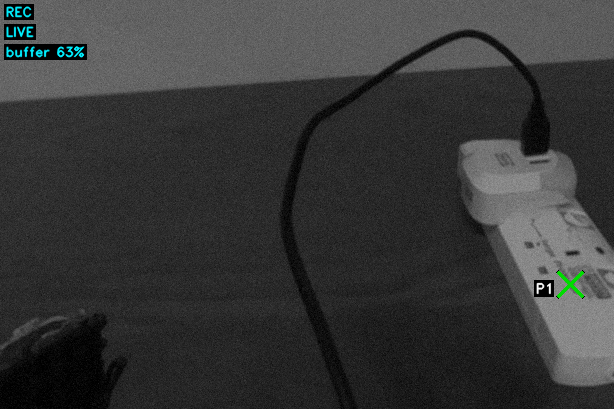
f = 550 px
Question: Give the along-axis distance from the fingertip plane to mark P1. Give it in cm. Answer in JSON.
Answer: {"result_cm": 17.2}

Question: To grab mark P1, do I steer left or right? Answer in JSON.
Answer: {"result": "right"}

